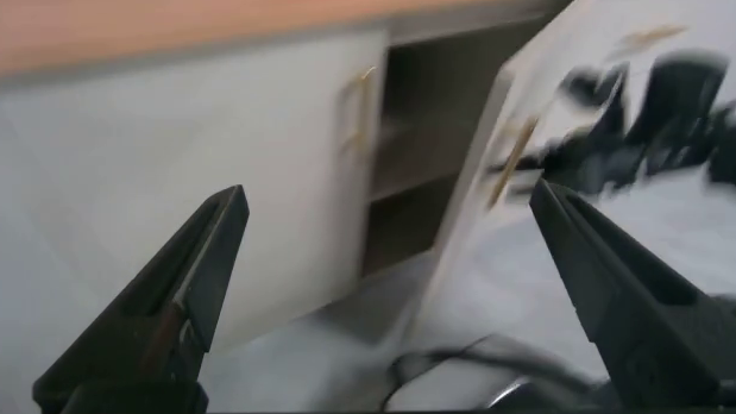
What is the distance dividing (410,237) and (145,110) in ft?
2.347

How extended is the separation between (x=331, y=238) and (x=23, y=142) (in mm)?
468

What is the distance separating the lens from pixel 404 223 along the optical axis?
99.6cm

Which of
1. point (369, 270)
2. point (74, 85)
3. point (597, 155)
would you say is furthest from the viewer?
point (369, 270)

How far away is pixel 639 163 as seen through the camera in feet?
1.420

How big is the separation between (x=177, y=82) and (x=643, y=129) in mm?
489

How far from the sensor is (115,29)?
300mm

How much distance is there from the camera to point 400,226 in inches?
38.83

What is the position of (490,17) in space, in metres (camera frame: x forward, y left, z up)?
(0.517, -0.162, 0.251)

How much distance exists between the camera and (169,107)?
36.8 centimetres

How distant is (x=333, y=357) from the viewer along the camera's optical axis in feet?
3.011

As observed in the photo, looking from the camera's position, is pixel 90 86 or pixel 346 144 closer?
pixel 90 86

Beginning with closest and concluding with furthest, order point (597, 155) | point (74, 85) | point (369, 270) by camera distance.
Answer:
point (74, 85)
point (597, 155)
point (369, 270)

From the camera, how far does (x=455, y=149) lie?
82.8 centimetres

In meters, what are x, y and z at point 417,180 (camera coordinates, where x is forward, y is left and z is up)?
(0.758, -0.097, 0.052)

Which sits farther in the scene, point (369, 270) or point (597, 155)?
point (369, 270)

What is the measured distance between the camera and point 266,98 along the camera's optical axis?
0.425 meters

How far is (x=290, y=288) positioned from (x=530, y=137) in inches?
20.54

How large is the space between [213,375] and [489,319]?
2.279 ft

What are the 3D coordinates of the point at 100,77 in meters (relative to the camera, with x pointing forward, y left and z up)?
(0.317, 0.222, 0.107)

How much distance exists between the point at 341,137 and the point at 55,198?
331mm

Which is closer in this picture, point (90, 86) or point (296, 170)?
point (90, 86)

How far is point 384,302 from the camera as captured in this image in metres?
1.024
